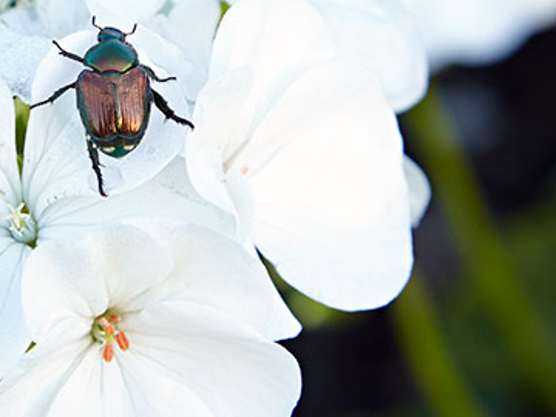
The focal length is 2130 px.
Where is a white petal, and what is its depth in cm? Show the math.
Position in the image: (332, 189)
Opposite edges: (317, 68), (348, 309)
Span in pixels = sqrt((348 - 317)**2 + (309 - 68)**2) = 243 px
True span ~ 2.3 cm
Distance = focal length * true span / span in pixels = 2130 * 2.3 / 243 = 20.2 cm
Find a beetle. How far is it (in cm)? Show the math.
Position in the image: (113, 96)
Opposite edges: (94, 16), (105, 196)
Span in pixels = sqrt((105 - 94)**2 + (196 - 16)**2) = 180 px
True span ~ 1.6 cm
Distance = focal length * true span / span in pixels = 2130 * 1.6 / 180 = 18.9 cm
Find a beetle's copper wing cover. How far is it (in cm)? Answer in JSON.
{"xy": [98, 104], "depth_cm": 18.5}
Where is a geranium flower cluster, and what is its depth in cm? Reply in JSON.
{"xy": [28, 220], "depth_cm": 19.5}
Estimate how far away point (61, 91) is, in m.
0.189
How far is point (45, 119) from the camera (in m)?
0.193
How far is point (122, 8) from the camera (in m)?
0.193
